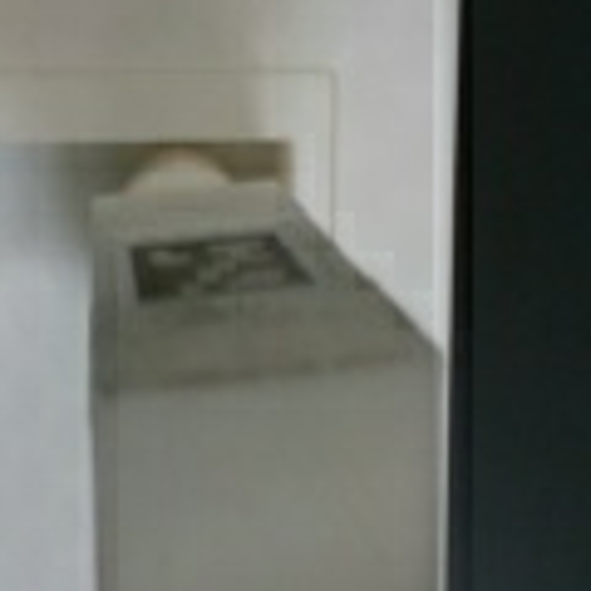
- Depth of the spot at (337,554) from the viewer?
- 7.2 cm
- depth from camera for the spot at (347,568)
- 7.3 cm
- The spot at (17,36) closer than 5 cm to the lens? (yes/no)
- no
- How far is the spot at (534,366) from me, looking through this camera?
- 17.1 cm
- Taking 10 cm as the threshold, is the spot at (32,224) beyond it from the camera? (yes/no)
- yes
- What is the distance between the camera and the spot at (312,91)?
- 12.8 cm
- Could you tell me how far apart the spot at (337,554) and the spot at (32,224) really are?
- 9.6 cm
